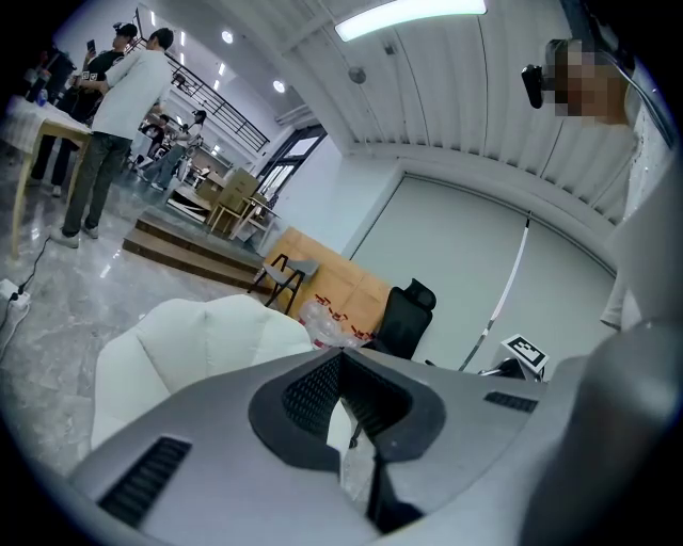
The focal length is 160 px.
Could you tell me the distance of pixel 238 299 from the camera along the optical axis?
480 millimetres

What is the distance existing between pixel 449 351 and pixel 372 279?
0.935m

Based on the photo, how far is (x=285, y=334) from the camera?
1.747 ft

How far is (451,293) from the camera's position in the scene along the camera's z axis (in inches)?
50.23

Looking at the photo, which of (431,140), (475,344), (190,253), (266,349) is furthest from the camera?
(431,140)

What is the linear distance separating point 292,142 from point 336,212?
14.828 feet

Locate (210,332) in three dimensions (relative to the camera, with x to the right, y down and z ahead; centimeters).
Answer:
(-38.1, 17.9, 38.7)

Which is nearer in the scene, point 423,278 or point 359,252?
point 423,278

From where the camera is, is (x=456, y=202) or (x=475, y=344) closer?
(x=475, y=344)

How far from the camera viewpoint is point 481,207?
1311 mm

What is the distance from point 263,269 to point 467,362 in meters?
2.167

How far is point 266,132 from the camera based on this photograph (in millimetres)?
4372

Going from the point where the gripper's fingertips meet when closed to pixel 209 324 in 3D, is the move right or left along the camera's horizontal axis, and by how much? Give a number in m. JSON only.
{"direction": "left", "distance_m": 0.393}

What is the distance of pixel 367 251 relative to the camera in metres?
1.812

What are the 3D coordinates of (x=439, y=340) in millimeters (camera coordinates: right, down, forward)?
(868, 600, 1211)

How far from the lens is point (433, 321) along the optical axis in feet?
4.216

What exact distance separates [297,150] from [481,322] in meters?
5.343

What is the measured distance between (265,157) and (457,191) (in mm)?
5854

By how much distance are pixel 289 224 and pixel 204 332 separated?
2.187 m

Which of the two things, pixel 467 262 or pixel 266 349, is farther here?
pixel 467 262

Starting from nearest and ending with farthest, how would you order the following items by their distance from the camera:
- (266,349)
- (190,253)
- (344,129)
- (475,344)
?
(266,349) → (475,344) → (190,253) → (344,129)

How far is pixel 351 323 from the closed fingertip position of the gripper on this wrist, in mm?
1213

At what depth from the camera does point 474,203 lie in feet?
4.466

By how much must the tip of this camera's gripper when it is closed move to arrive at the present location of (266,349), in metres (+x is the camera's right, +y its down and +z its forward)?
(-0.253, 0.206, 0.373)

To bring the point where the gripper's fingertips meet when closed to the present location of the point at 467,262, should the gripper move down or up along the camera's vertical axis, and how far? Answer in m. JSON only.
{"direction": "up", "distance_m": 0.140}

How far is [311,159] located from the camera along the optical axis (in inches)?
109.36

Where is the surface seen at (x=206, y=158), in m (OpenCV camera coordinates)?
(-4.209, -3.617, 3.587)
